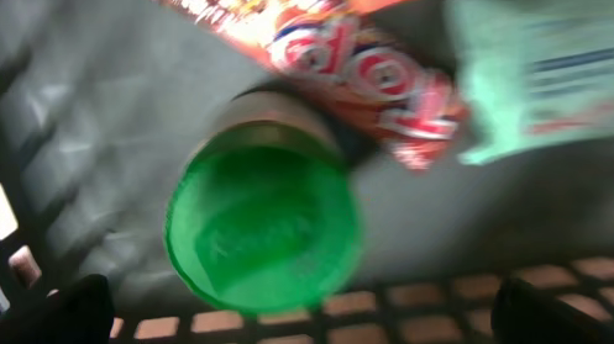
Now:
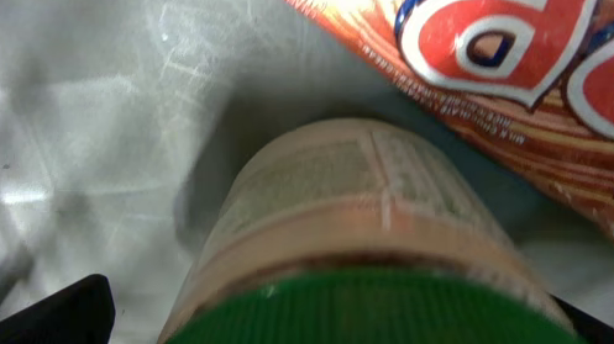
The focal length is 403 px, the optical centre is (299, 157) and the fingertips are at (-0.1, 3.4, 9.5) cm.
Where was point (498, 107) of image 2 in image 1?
[323, 84]
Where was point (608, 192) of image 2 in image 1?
[373, 121]
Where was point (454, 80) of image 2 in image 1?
[302, 72]
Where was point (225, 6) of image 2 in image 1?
[192, 43]
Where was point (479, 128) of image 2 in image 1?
[319, 95]
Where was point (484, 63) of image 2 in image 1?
[313, 64]
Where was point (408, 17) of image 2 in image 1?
[277, 44]
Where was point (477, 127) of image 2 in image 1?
[318, 95]
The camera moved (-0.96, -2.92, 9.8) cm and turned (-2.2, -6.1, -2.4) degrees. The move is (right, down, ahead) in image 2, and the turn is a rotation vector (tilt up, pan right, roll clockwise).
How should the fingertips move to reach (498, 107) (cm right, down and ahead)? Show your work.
In image 1: (323, 84)
Lens distortion: small
Without the rotation = (323, 84) rotated by (2.2, 6.1, 2.4) degrees = (370, 69)
Parallax in x = 370 - 498 = -128 px
Pixels from centre = 370 - 299 = 71 px
Depth = (focal length × move right - pixels from centre × move ahead) / parallax = (403 × (-0.96) - 71 × 9.8) / (-128) = (-386.88 - 695.8) / (-128) = -1082.68 / (-128) = 8.5 cm
Right of the camera = (x - centre x) × depth / focal length = (498 - 299) × 8.5 / 403 = 4.2 cm
Down from the camera = (y - centre y) × depth / focal length = (107 - 157) × 8.5 / 403 = -1.1 cm
From the fingertips = (right, down, depth) - fingertips = (4.2, -1.1, 8.5) - (-0.1, 3.4, 9.5) = (4.3, -4.5, -1.0) cm
Would the fingertips close on that exact spot? no
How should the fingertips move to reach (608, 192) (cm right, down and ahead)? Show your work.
In image 1: (373, 121)
Lens distortion: small
Without the rotation = (373, 121) rotated by (2.2, 6.1, 2.4) degrees = (421, 108)
Parallax in x = 421 - 608 = -187 px
Pixels from centre = 421 - 299 = 122 px
Depth = (focal length × move right - pixels from centre × move ahead) / parallax = (403 × (-0.96) - 122 × 9.8) / (-187) = (-386.88 - 1195.6) / (-187) = -1582.48 / (-187) = 8.5 cm
Right of the camera = (x - centre x) × depth / focal length = (608 - 299) × 8.5 / 403 = 6.5 cm
Down from the camera = (y - centre y) × depth / focal length = (192 - 157) × 8.5 / 403 = 0.7 cm
From the fingertips = (right, down, depth) - fingertips = (6.5, 0.7, 8.5) - (-0.1, 3.4, 9.5) = (6.6, -2.7, -1.0) cm
Would the fingertips close on that exact spot? no
